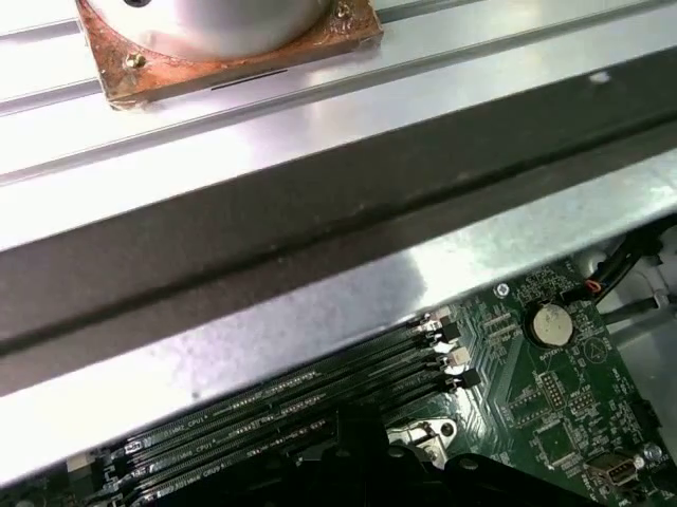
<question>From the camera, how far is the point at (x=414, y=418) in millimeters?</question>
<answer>~181 millimeters</answer>
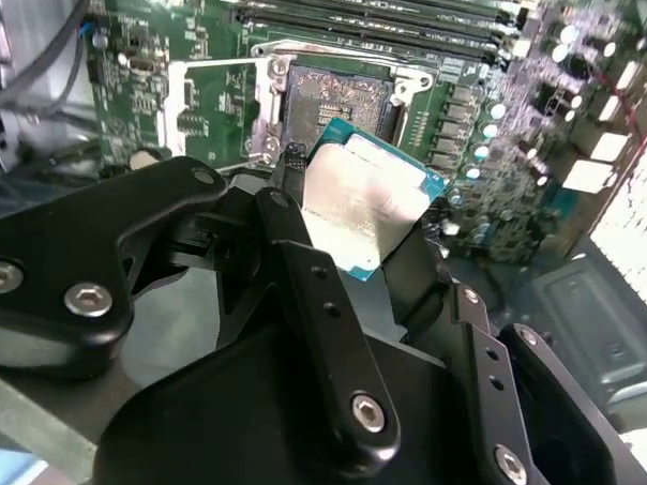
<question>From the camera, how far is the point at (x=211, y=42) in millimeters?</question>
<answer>~229 millimeters</answer>
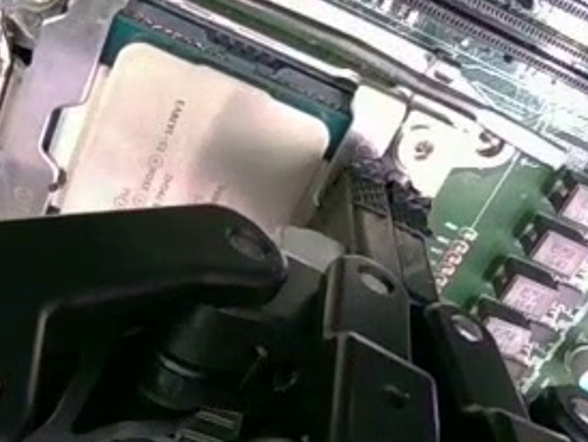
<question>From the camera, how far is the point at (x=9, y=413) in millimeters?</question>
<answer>~70 millimeters</answer>
